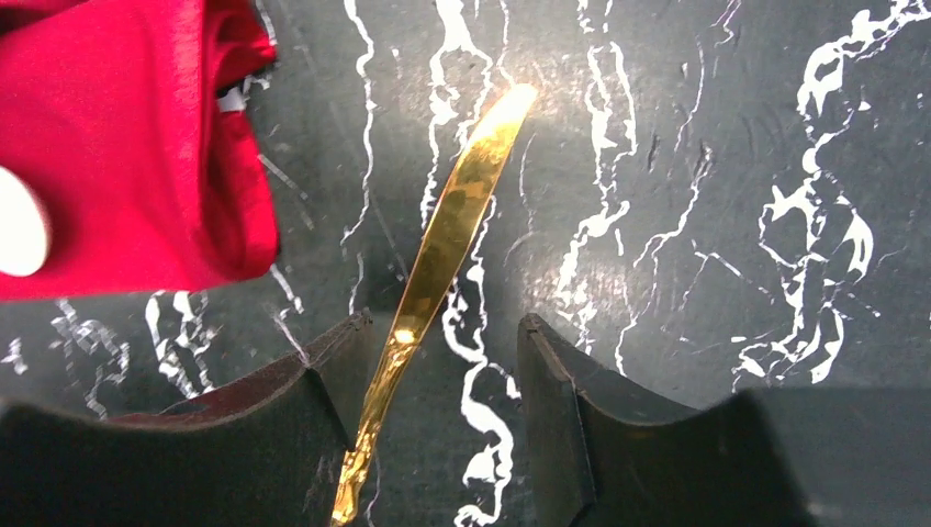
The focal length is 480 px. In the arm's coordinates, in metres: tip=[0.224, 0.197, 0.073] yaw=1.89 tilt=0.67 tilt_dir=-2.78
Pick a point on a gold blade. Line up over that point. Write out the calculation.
Gold blade: at (480, 165)
Where the gripper would land: (450, 279)
Offset right in the picture ≈ 0.012 m
Offset up in the picture ≈ 0.049 m
Picture right, in the arm's axes = (cos(yaw), sin(yaw)) = (cos(1.89), sin(1.89)) = (-0.314, 0.949)
Picture up, in the arm's axes = (-sin(yaw), cos(yaw)) = (-0.949, -0.314)
Move = offset right × picture right + offset up × picture up = 0.012 × (-0.314, 0.949) + 0.049 × (-0.949, -0.314) = (-0.050, -0.004) m
New position = tip + move = (0.224, 0.197) + (-0.050, -0.004) = (0.174, 0.193) m
Length of the move = √((-0.050)² + (-0.004)²) = 0.050 m
Lined up already (within 0.02 m)? 0.050 ≥ 0.02, so no
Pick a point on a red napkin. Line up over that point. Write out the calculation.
Red napkin: at (124, 147)
Where the gripper would land: (450, 279)
Offset right in the picture ≈ -0.121 m
Offset up in the picture ≈ 0.056 m
Picture right, in the arm's axes = (cos(yaw), sin(yaw)) = (cos(1.89), sin(1.89)) = (-0.314, 0.949)
Picture up, in the arm's axes = (-sin(yaw), cos(yaw)) = (-0.949, -0.314)
Move = offset right × picture right + offset up × picture up = -0.121 × (-0.314, 0.949) + 0.056 × (-0.949, -0.314) = (-0.015, -0.132) m
New position = tip + move = (0.224, 0.197) + (-0.015, -0.132) = (0.209, 0.065) m
Length of the move = √((-0.015)² + (-0.132)²) = 0.133 m
Lined up already (within 0.02 m)? 0.133 ≥ 0.02, so no
